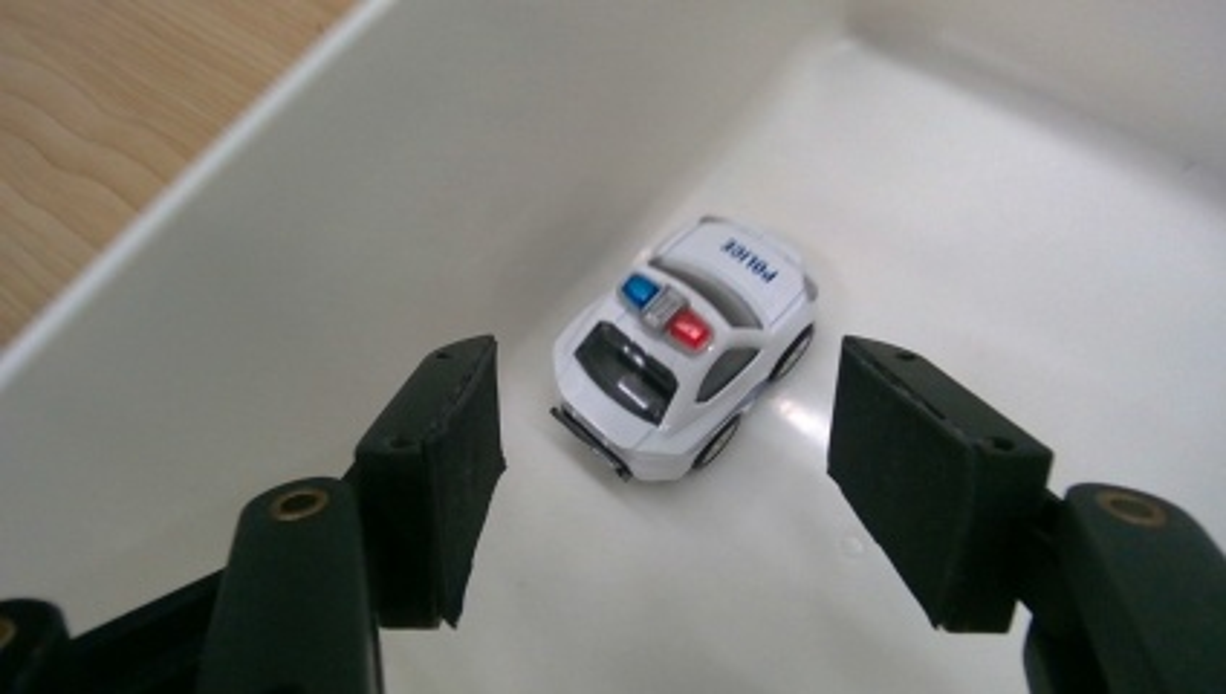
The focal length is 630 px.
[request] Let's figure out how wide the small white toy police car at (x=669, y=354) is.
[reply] 4.1 centimeters.
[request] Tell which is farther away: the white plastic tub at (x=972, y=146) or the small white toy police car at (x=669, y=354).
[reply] The white plastic tub.
